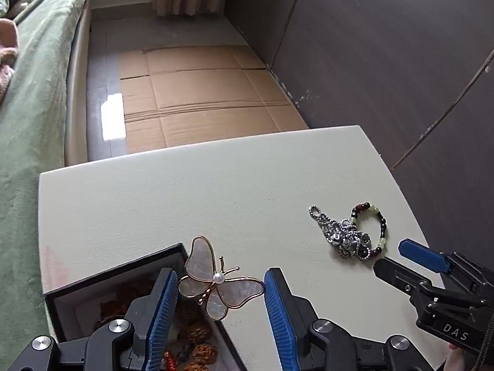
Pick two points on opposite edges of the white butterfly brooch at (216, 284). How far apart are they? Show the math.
Actual span ≈ 3.7 cm
Opposite edges: (186, 261), (243, 305)
Span in the image = √((243 − 186)² + (305 − 261)²) = 72 px
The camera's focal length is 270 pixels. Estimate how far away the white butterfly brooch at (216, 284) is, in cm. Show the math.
Depth = focal length × actual span ÷ span in the image = 270 × 3.7 ÷ 72 = 13.9 cm
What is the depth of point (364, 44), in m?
0.60
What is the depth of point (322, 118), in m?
0.89
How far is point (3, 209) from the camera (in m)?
0.21
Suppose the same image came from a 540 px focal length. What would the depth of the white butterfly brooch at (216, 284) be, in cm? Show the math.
Depth = focal length × actual span ÷ span in the image = 540 × 3.7 ÷ 72 = 27.8 cm
